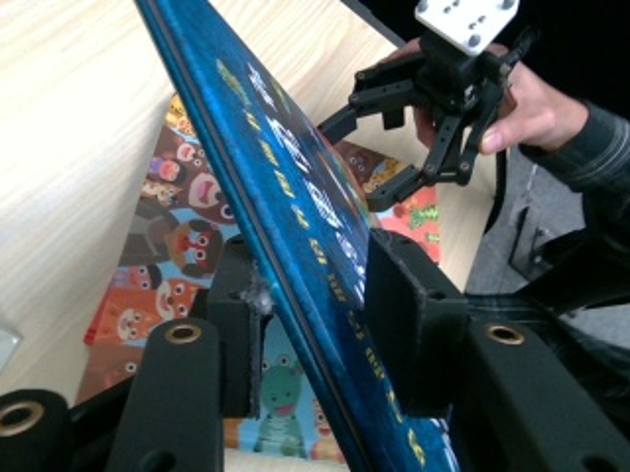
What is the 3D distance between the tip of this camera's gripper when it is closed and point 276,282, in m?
0.036

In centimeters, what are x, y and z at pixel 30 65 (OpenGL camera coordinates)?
(-22.8, 13.7, -32.3)

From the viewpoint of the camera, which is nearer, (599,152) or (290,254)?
(290,254)

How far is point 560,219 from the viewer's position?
1609 mm

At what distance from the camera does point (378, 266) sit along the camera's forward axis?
97 mm

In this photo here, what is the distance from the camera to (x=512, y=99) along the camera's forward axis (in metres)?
0.324

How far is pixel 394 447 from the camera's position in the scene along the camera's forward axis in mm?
81

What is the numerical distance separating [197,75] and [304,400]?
9.60 inches

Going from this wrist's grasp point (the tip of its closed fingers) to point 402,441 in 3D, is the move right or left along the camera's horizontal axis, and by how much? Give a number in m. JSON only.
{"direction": "right", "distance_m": 0.017}

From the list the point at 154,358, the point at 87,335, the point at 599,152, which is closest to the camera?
the point at 154,358

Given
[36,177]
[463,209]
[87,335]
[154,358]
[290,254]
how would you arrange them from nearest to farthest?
[154,358] < [290,254] < [87,335] < [36,177] < [463,209]

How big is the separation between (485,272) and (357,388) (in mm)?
1411

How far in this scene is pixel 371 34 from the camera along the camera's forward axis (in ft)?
1.731

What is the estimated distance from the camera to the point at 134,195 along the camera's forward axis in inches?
12.67

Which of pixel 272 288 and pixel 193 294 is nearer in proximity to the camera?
pixel 272 288

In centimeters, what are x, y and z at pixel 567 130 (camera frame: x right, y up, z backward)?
(20.1, 8.4, -35.8)

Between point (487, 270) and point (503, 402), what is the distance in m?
1.435

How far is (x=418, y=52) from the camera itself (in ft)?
1.083

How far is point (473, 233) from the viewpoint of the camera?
18.57 inches

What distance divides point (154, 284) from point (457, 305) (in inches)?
9.33

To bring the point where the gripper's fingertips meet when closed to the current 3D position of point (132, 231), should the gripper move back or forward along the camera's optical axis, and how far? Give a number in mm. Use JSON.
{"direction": "forward", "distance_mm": 167}

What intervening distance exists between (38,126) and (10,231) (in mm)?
88

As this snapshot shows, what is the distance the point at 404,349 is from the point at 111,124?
0.332m

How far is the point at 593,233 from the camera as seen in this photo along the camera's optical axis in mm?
467

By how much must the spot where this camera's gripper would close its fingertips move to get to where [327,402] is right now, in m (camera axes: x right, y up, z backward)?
(0.003, -0.026, 0.026)

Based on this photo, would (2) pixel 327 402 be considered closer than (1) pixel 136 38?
Yes

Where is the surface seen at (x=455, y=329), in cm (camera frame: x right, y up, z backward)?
(2.4, -1.6, -7.7)
